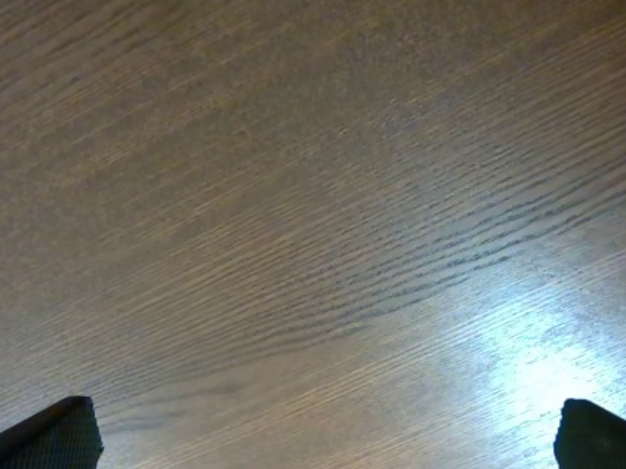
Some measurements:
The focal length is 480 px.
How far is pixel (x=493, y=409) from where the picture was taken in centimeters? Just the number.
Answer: 27.1
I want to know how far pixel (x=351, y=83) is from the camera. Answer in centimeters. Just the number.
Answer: 21.8
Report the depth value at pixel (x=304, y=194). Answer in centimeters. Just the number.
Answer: 23.3
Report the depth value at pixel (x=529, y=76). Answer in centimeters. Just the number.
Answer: 21.8
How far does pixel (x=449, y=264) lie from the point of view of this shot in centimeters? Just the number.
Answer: 24.4
